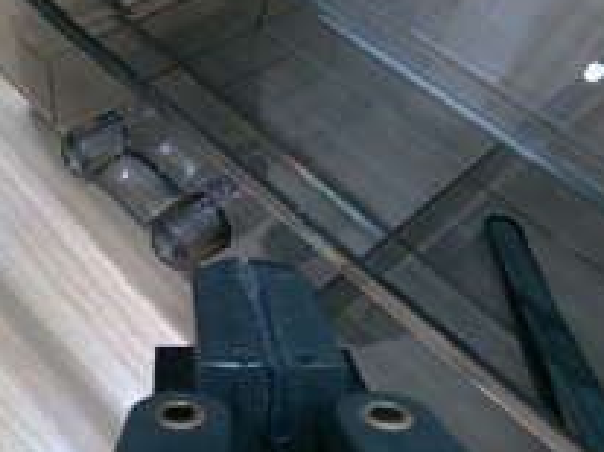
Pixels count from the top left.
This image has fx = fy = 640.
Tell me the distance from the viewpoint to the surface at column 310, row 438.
0.079 metres
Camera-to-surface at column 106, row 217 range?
0.211 metres
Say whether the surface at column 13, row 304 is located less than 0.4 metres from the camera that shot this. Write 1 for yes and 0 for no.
1
